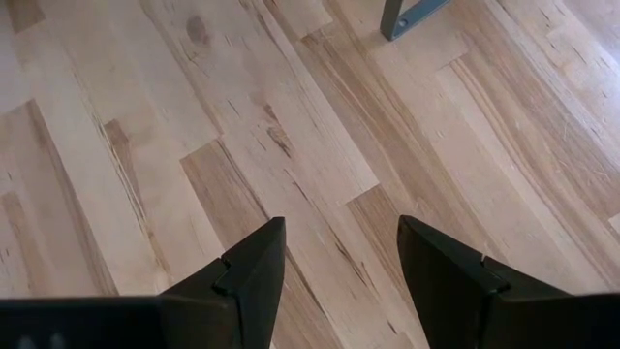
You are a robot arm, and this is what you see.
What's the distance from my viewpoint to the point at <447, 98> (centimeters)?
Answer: 26.2
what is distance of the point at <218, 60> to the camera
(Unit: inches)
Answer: 11.0
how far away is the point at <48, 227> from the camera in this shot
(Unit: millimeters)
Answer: 259
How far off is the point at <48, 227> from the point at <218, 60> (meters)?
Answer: 0.199
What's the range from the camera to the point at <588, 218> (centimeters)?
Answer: 23.8
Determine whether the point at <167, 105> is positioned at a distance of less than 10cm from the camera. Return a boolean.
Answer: False
